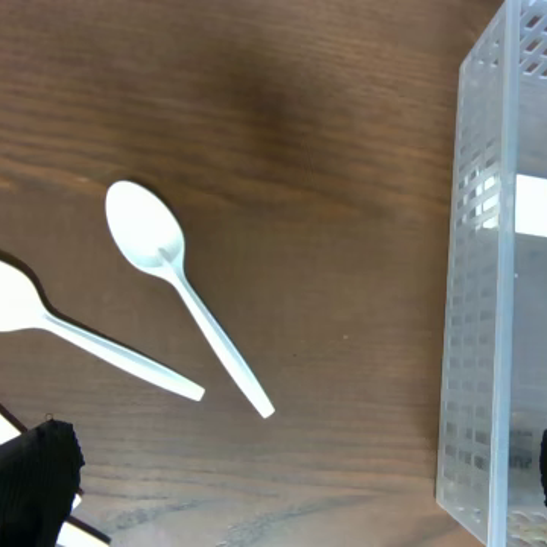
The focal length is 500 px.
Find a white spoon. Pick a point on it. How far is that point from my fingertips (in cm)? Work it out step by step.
Where the fingertips would meet: at (300, 449), depth ≈ 9.5 cm
White spoon: at (146, 233), depth ≈ 30.6 cm
Forward = object depth − fingertip depth = 30.6 − 9.5 = 21.1 cm
Right of the fingertips ≈ -9.7 cm
Down from the fingertips ≈ -5.9 cm
Total distance = √(forward² + right² + down²) = √(21.1² + (-9.7)² + (-5.9)²) = 24.0 cm
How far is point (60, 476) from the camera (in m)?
0.09
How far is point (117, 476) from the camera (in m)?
0.28
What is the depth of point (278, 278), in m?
0.32
